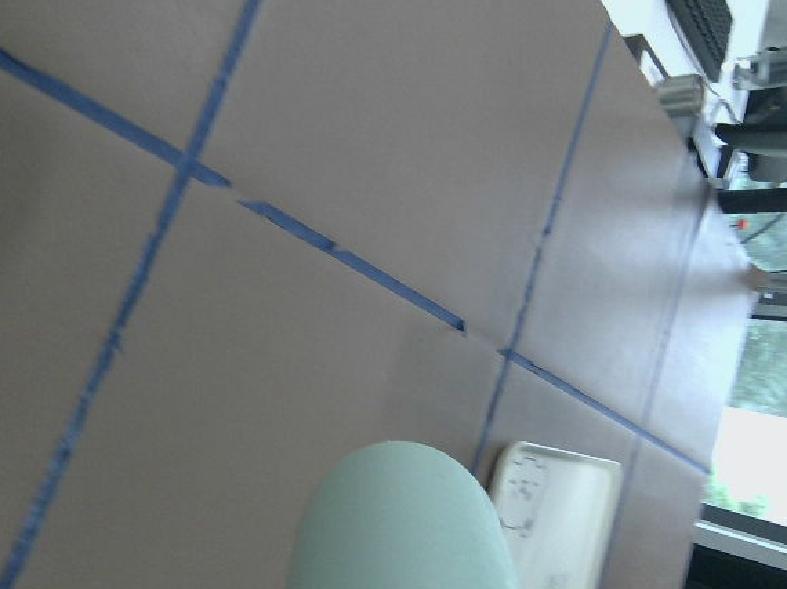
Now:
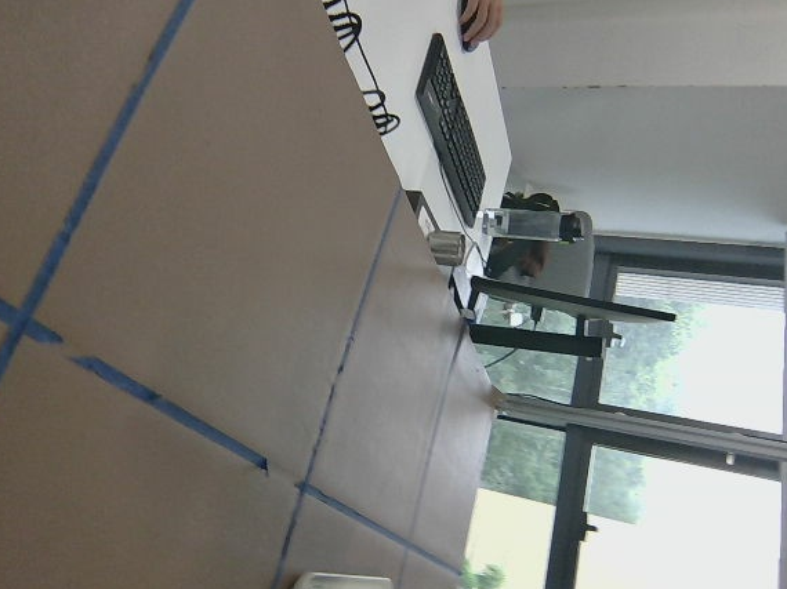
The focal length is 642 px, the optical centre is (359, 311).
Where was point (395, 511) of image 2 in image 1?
[623, 393]
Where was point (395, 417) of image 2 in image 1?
[619, 290]
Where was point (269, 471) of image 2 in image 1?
[467, 333]
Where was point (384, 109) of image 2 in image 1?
out of view
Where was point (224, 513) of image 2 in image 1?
[418, 372]
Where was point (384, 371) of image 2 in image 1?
[602, 237]
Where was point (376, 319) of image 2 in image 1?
[588, 176]
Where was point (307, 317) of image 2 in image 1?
[499, 171]
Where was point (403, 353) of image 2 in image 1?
[627, 218]
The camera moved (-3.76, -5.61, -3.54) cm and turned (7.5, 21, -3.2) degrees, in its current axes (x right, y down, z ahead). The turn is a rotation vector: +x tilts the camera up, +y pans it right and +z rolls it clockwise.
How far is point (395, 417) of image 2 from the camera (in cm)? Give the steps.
In image 1: (619, 290)
Lens distortion: small
With the camera's turn undone = (619, 290) rotated by (-7.5, -21, 3.2) degrees = (370, 381)
Shift in y = 381 - 417 = -36 px
Pixels from centre = 381 - 311 = 70 px
Depth = (focal length * move down - pixels from centre * move ahead) / shift = (642 * (-5.61) - 70 * (-3.54)) / (-36) = (-3601.62 - (-247.8)) / (-36) = -3353.82 / (-36) = 93.2 cm
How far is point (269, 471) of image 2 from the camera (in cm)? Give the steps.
In image 1: (467, 333)
Lens distortion: small
With the camera's turn undone = (467, 333) rotated by (-7.5, -21, 3.2) degrees = (225, 419)
Shift in y = 419 - 471 = -52 px
Pixels from centre = 419 - 311 = 108 px
Depth = (focal length * move down - pixels from centre * move ahead) / shift = (642 * (-5.61) - 108 * (-3.54)) / (-52) = (-3601.62 - (-382.32)) / (-52) = -3219.3 / (-52) = 61.9 cm
